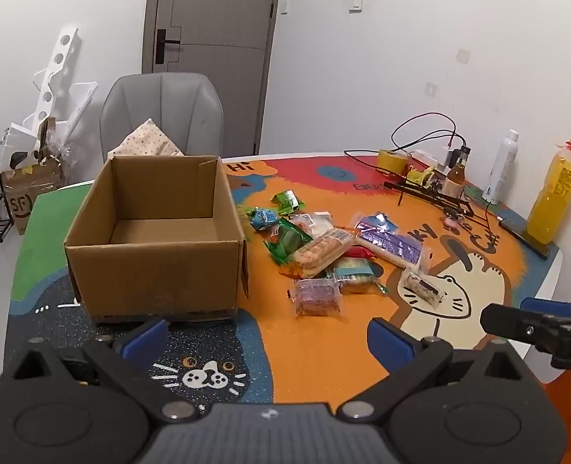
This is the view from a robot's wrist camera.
Seen from the camera, the spot at x=335, y=141 lies at a depth of 1.56 m.
Between the spot at x=77, y=97 and the spot at x=374, y=158, the distance is 1.64 m.
The spot at x=350, y=137 has a depth from the camera of 1.46 m.
Of the two, the spot at x=374, y=158 and the spot at x=77, y=97, the one nearest the camera is the spot at x=374, y=158.
